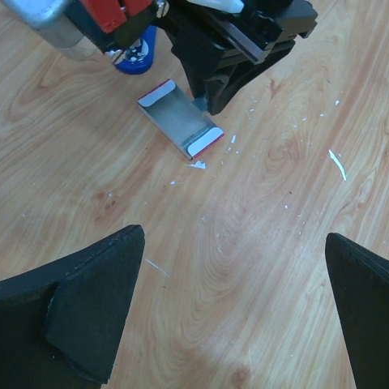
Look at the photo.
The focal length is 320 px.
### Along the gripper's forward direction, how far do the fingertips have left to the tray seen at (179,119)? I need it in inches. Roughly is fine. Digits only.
6

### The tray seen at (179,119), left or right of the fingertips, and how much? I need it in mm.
left: 52

